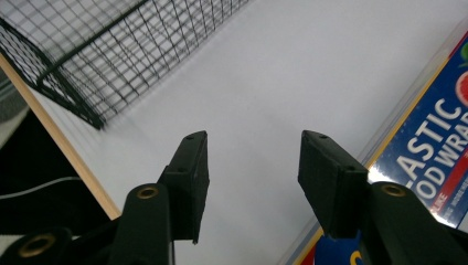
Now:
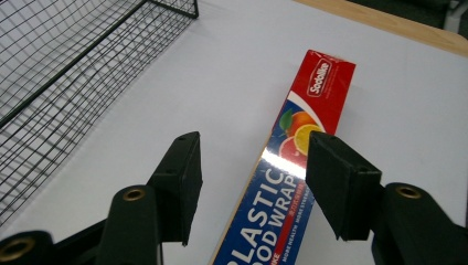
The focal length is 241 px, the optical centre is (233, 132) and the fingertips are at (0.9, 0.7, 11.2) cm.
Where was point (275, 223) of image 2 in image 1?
[444, 161]
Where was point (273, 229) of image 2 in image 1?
[440, 166]
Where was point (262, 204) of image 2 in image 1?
[427, 137]
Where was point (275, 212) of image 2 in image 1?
[444, 150]
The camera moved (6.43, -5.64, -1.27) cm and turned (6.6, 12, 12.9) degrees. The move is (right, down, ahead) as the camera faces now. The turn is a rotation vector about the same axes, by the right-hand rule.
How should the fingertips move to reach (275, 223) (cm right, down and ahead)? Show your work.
In image 1: (444, 161)
Lens distortion: small
Corrected for the turn = (444, 161) rotated by (-6.6, -12, -12.9) degrees = (373, 147)
Disparity in x = 373 − 275 = 98 px
Pixels from centre = 373 − 233 = 140 px
Depth = (focal length × move right − pixels from centre × move ahead) / disparity = (241 × 6.43 − 140 × (-1.27)) / 98 = (1549.63 − (-177.8)) / 98 = 1727.43 / 98 = 17.6 cm
Right of the camera = (x − centre x) × depth / focal length = (275 − 233) × 17.6 / 241 = 3.1 cm
Down from the camera = (y − centre y) × depth / focal length = (223 − 132) × 17.6 / 241 = 6.6 cm
Offset = (right, down, depth) − fingertips = (3.1, 6.6, 17.6) − (0.9, 0.7, 11.2) = (2.2, 5.9, 6.4) cm
Between the fingers? no
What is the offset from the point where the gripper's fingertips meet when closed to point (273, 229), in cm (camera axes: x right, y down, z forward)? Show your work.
In image 1: (440, 166)
Lens distortion: small
Corrected for the turn = (440, 166) rotated by (-6.6, -12, -12.9) degrees = (371, 152)
Disparity in x = 371 − 273 = 98 px
Pixels from centre = 371 − 233 = 138 px
Depth = (focal length × move right − pixels from centre × move ahead) / disparity = (241 × 6.43 − 138 × (-1.27)) / 98 = (1549.63 − (-175.26)) / 98 = 1724.89 / 98 = 17.6 cm
Right of the camera = (x − centre x) × depth / focal length = (273 − 233) × 17.6 / 241 = 2.9 cm
Down from the camera = (y − centre y) × depth / focal length = (229 − 132) × 17.6 / 241 = 7.1 cm
Offset = (right, down, depth) − fingertips = (2.9, 7.1, 17.6) − (0.9, 0.7, 11.2) = (2.0, 6.4, 6.4) cm
Between the fingers? no
